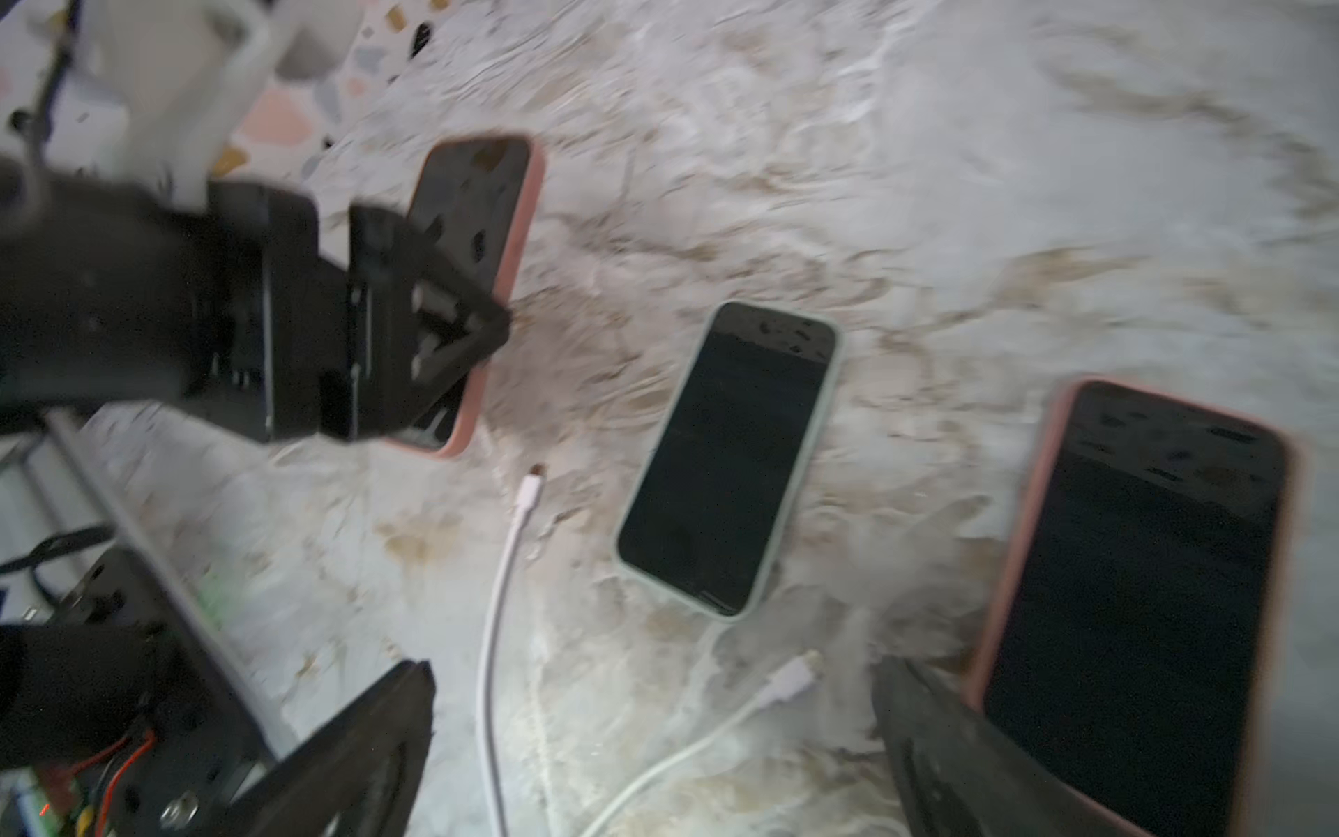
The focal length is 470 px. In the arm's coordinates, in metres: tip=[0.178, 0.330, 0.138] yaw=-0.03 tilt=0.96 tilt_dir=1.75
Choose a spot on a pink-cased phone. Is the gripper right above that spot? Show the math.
Pink-cased phone: at (1006, 588)
Going straight down, the gripper lands at: (743, 677)
Offset right in the image ≈ 0.105 m
Offset up in the image ≈ 0.030 m
Image right, in the arm's axes = (cos(yaw), sin(yaw)) = (cos(-0.03), sin(-0.03)) = (1.000, -0.030)
Image up, in the arm's axes = (-sin(yaw), cos(yaw)) = (0.030, 1.000)
Move = offset right · image right + offset up · image up = 0.105 · (1.000, -0.030) + 0.030 · (0.030, 1.000) = (0.106, 0.027) m
Target = tip + move = (0.178, 0.330) + (0.106, 0.027) = (0.284, 0.357) m
Distance to move = √(0.106² + 0.027²) = 0.109 m
Lined up (within 0.02 m)? 0.109 ≥ 0.02, so no
